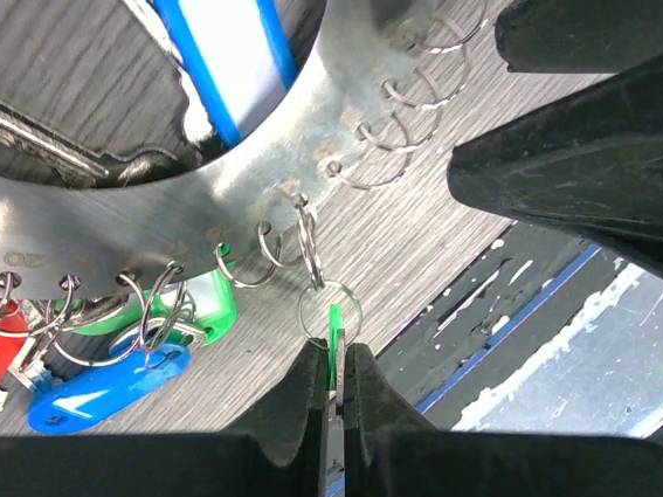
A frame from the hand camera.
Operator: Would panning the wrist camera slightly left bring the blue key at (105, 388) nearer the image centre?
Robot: yes
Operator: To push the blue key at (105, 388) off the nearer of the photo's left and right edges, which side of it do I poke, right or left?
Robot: right
